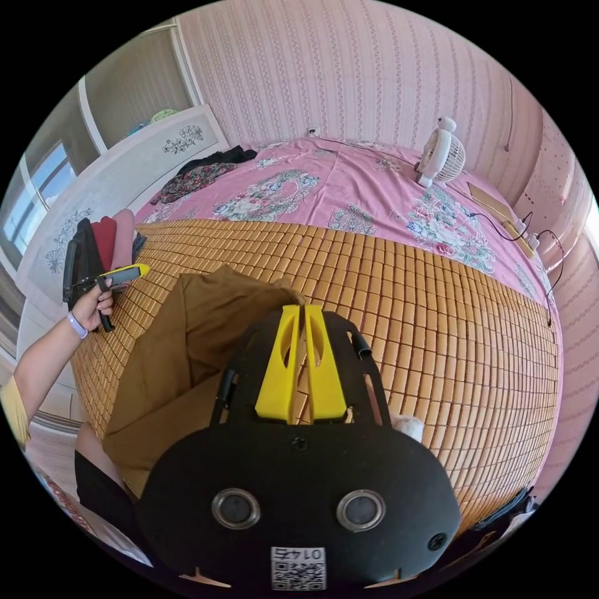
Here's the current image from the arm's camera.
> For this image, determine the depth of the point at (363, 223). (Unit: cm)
I'd estimate 39.5 cm.
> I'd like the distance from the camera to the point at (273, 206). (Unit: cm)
Approximately 48.1 cm.
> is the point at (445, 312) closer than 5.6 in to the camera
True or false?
false
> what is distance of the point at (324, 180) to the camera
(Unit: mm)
Estimated at 529 mm.
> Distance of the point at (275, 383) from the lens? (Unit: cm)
It's 6.7 cm away.
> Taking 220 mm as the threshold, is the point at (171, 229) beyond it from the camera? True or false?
true
